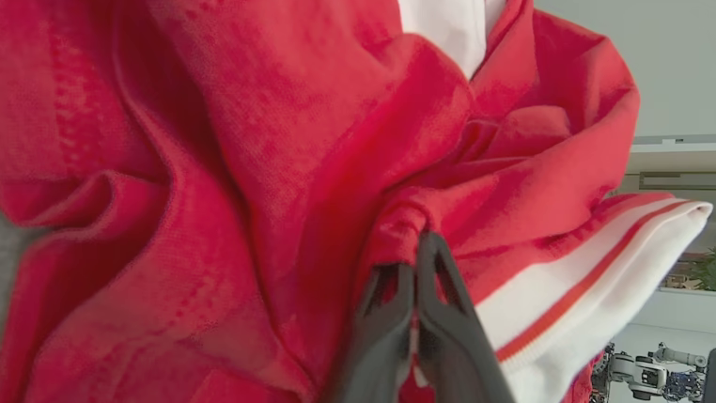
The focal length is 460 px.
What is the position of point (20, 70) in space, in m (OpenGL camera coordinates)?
(-0.050, 0.019, -0.072)

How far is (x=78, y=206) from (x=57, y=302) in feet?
0.058

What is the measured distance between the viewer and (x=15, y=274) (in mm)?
77

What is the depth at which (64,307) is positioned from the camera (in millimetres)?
81

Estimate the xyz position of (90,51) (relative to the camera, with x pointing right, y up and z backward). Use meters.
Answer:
(-0.043, 0.024, -0.079)

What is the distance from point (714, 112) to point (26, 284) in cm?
84.9

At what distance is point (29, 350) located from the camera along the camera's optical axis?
0.259 feet

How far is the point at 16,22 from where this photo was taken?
0.234 ft

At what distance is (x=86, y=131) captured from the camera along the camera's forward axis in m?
0.079

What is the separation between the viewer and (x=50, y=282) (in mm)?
80

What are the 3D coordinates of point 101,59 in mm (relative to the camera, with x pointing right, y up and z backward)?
(-42, 23, -80)

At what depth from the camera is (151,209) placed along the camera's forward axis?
0.082m

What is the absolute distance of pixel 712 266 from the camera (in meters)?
3.634

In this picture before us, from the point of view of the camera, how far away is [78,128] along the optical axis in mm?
78

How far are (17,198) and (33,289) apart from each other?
15 mm
